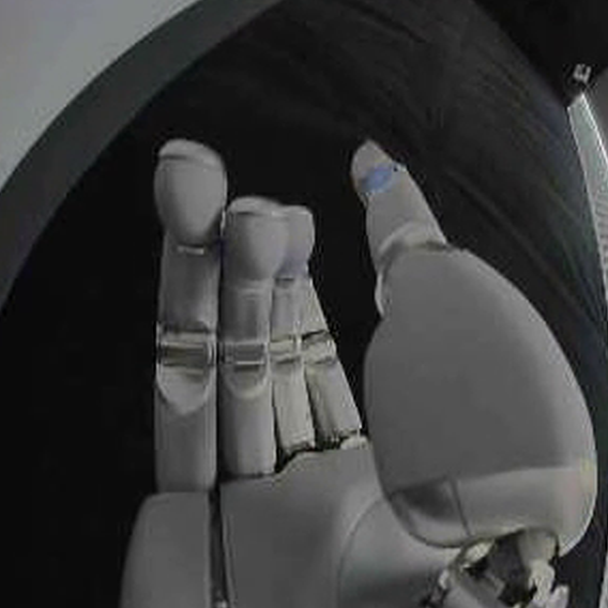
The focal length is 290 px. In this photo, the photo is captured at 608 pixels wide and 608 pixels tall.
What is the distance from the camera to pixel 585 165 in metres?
1.40

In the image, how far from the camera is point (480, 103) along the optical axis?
1.13m

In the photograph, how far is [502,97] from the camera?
4.009 feet

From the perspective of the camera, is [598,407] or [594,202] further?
[594,202]

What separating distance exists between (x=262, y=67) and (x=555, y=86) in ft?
8.96

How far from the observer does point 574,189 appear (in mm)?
1290

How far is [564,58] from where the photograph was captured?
1422 mm

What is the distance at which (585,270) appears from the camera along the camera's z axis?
1.12 meters

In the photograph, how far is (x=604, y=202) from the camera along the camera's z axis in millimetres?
1186

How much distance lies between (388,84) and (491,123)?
635mm

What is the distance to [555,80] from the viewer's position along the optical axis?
1607 millimetres

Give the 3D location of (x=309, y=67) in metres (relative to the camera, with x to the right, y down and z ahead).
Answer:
(-0.008, -0.636, 0.853)

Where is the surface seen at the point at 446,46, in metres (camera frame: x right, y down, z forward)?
(0.710, -1.112, 1.159)

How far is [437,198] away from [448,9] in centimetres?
132.8

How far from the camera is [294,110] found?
79.9cm

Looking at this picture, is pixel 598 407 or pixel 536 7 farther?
pixel 536 7

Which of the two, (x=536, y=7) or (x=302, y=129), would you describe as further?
(x=536, y=7)

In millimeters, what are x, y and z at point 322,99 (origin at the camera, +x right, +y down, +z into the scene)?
(40, -524, 839)

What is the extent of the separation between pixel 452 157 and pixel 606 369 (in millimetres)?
1308

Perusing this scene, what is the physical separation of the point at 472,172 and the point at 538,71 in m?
1.82

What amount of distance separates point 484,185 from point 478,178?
0.04 m
